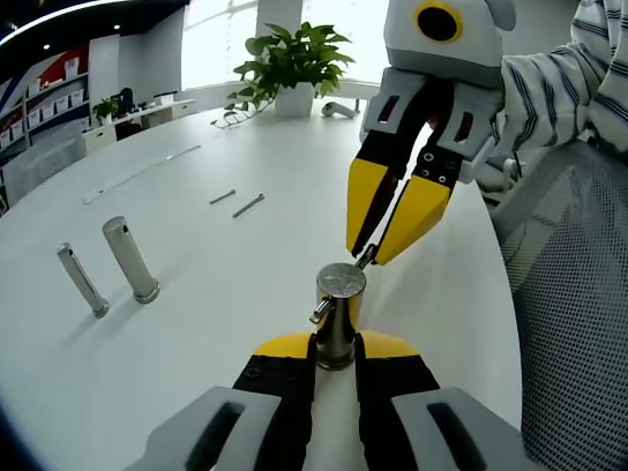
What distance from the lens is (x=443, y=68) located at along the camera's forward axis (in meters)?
0.102

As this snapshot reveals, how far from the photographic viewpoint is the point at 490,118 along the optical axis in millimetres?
97

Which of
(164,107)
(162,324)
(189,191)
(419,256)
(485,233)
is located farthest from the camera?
(164,107)

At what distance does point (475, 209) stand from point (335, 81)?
2.429ft

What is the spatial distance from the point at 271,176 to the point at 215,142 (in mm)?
270

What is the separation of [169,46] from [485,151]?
4883 millimetres

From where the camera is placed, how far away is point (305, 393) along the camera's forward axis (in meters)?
0.069

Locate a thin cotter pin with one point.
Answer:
[364,258]

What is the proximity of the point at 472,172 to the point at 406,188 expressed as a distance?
39 mm

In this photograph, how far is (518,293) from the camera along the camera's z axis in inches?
8.34

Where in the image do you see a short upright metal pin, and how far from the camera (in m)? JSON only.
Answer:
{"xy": [339, 304], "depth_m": 0.090}

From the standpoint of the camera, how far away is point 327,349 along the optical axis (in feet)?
0.365

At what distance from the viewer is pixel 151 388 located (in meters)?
0.100

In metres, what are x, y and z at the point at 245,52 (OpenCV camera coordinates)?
(-0.949, -2.362, 2.444)

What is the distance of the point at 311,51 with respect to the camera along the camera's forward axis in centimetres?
62.4

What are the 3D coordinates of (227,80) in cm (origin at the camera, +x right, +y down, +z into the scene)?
(-124.8, -214.7, 277.3)

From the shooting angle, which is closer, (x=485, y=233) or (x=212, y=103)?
(x=485, y=233)

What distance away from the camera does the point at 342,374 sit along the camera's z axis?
120 mm

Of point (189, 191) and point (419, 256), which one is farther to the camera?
point (189, 191)
